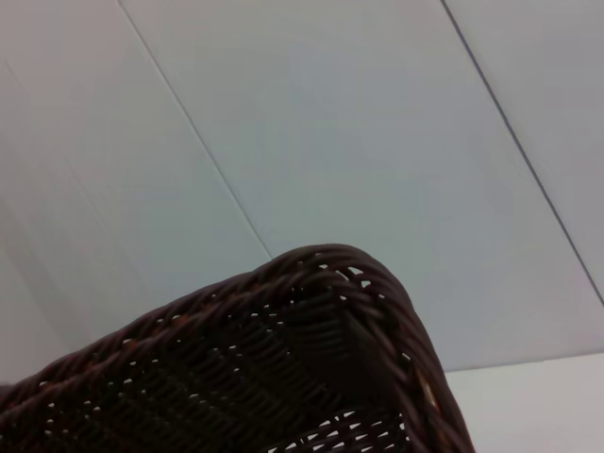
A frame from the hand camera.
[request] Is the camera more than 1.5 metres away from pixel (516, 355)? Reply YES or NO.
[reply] NO.
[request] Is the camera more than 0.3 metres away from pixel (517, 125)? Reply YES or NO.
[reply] YES.
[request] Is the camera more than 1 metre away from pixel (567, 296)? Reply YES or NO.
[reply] NO.
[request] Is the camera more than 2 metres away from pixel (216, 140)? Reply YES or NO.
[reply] NO.
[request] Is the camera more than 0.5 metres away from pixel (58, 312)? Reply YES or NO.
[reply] YES.
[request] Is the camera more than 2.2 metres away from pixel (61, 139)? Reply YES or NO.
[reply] NO.
